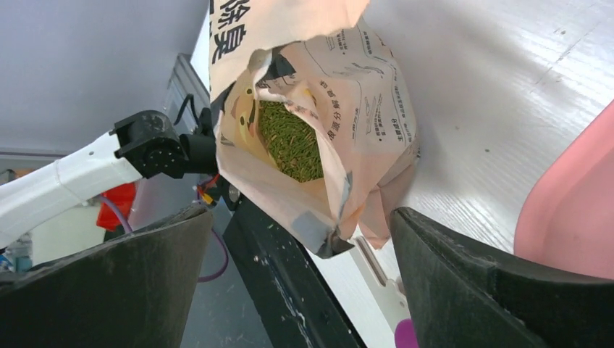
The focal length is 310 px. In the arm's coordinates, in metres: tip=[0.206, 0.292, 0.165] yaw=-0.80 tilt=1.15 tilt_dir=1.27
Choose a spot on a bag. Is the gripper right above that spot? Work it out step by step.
Bag: pixel (274, 51)
Going straight down, the gripper lands at: (299, 210)
Offset right in the image ≈ -0.012 m
Offset up in the image ≈ 0.080 m
Image right, in the arm's axes = (cos(yaw), sin(yaw)) = (cos(-0.80), sin(-0.80)) = (0.697, -0.717)
Image up, in the arm's axes = (-sin(yaw), cos(yaw)) = (0.717, 0.697)
Move = offset right × image right + offset up × image up = -0.012 × (0.697, -0.717) + 0.080 × (0.717, 0.697) = (0.049, 0.064) m
Goal = tip + move = (0.206, 0.292) + (0.049, 0.064) = (0.255, 0.356) m
Length of the move = √(0.049² + 0.064²) = 0.081 m
Lined up (within 0.02 m)? 0.081 ≥ 0.02, so no
